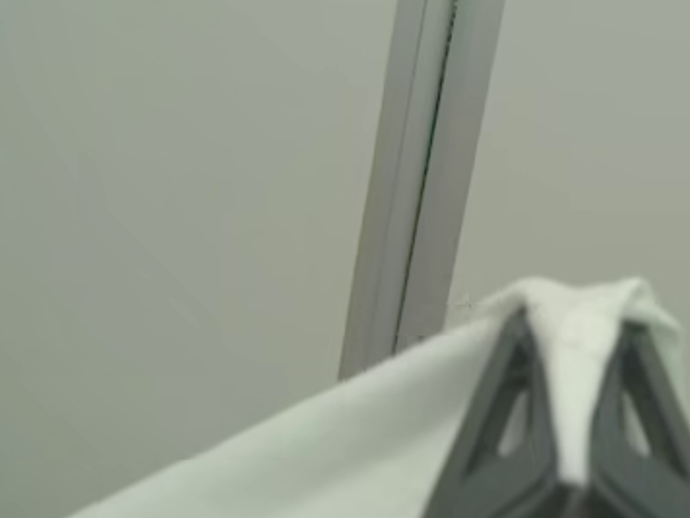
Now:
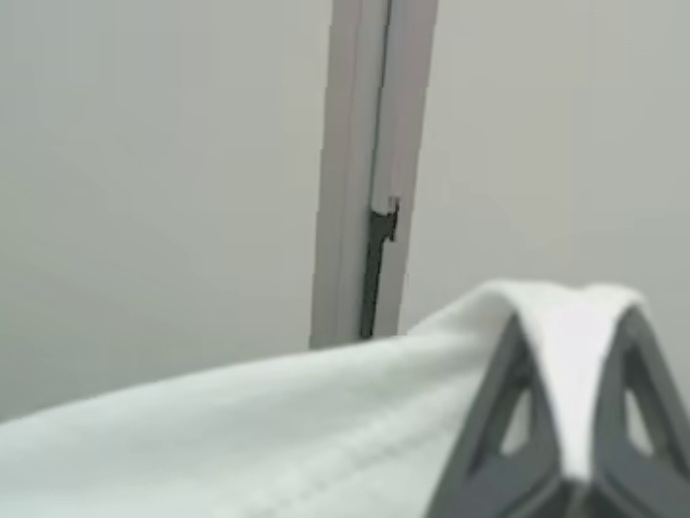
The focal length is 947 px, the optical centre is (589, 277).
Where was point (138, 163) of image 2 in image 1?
[171, 378]
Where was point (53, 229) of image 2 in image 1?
[80, 435]
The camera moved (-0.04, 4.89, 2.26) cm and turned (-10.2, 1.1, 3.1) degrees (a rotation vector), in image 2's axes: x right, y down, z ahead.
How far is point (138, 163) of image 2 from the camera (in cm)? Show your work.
In image 1: (171, 378)
Lens distortion: small
Without the rotation = (171, 378) rotated by (10.2, -1.1, -3.1) degrees = (153, 232)
Parallax in y = 232 - 163 = 69 px
Pixels from centre = 232 - 277 = -45 px
Depth = (focal length * move down - pixels from centre * move ahead) / parallax = (947 * 4.89 - (-45) * 2.26) / 69 = (4630.83 - (-101.7)) / 69 = 4732.53 / 69 = 68.6 cm
